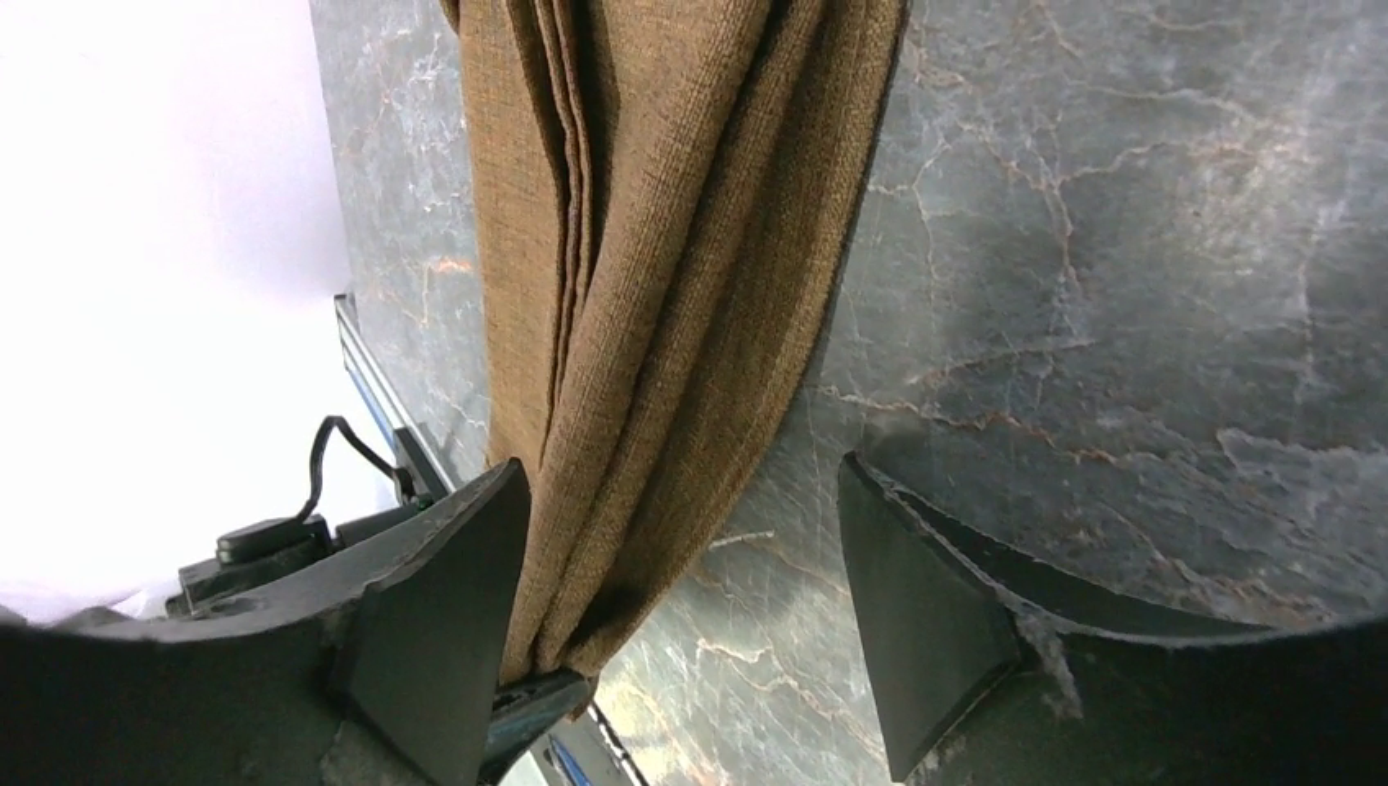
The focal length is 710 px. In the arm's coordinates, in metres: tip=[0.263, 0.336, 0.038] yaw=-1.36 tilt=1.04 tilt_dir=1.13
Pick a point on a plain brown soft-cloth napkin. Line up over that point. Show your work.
Plain brown soft-cloth napkin: pixel (671, 115)
Going straight down, the gripper lands at: (792, 439)
Gap right in the image ≈ -0.009 m
Gap up in the image ≈ 0.072 m
Image right, in the arm's axes = (cos(yaw), sin(yaw)) = (cos(-1.36), sin(-1.36)) = (0.209, -0.978)
Image up, in the arm's axes = (-sin(yaw), cos(yaw)) = (0.978, 0.209)
Move = gap right * image right + gap up * image up = -0.009 * (0.209, -0.978) + 0.072 * (0.978, 0.209) = (0.069, 0.024) m
Target = tip + move = (0.263, 0.336) + (0.069, 0.024) = (0.332, 0.360) m
Length of the move = sqrt(0.069^2 + 0.024^2) = 0.073 m
Lined up to begin with (within 0.02 m)? 0.073 >= 0.02, so no
